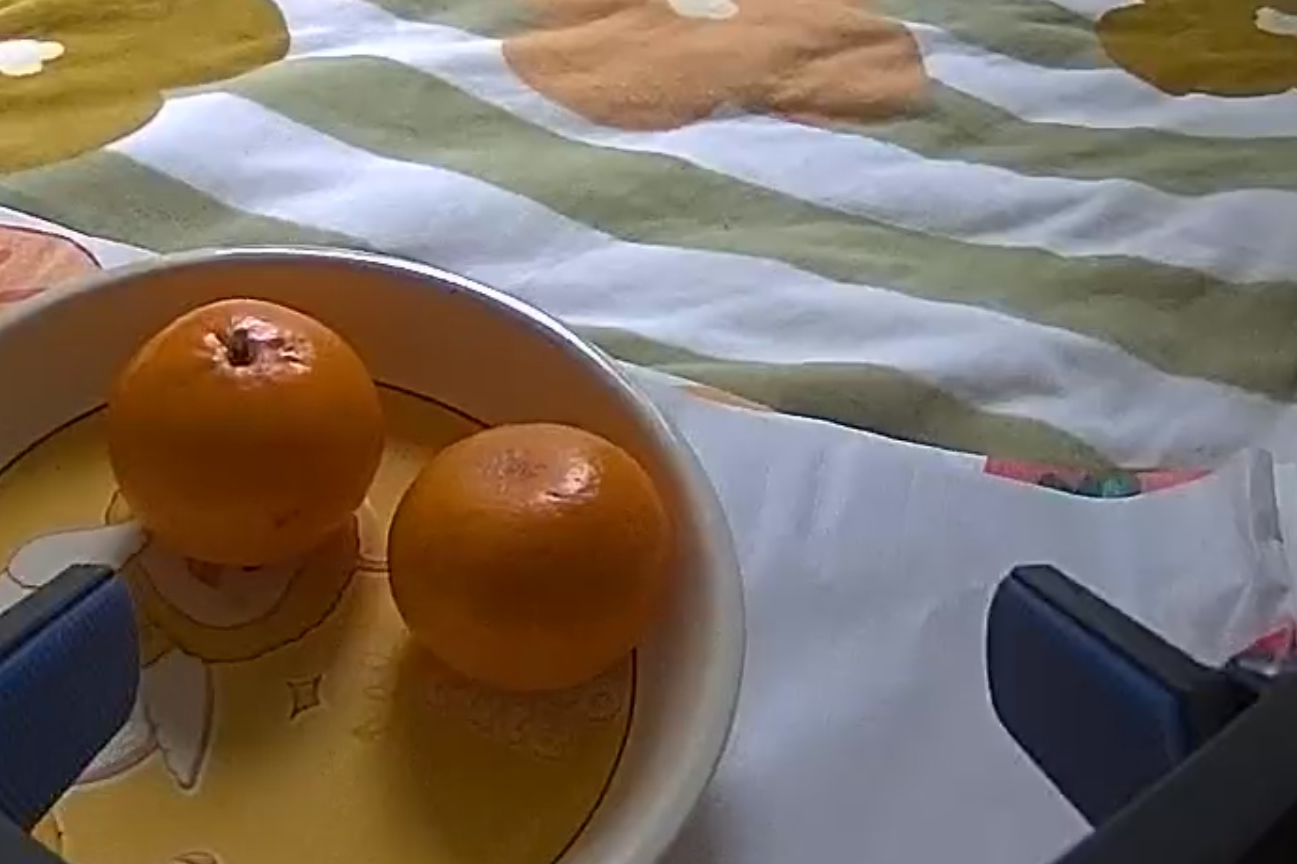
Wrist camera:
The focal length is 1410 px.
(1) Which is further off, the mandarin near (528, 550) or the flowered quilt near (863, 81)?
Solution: The flowered quilt
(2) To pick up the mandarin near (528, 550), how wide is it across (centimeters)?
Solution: About 5.7 centimeters
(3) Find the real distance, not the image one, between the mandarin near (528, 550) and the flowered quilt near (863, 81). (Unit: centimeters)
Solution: About 60.1 centimeters
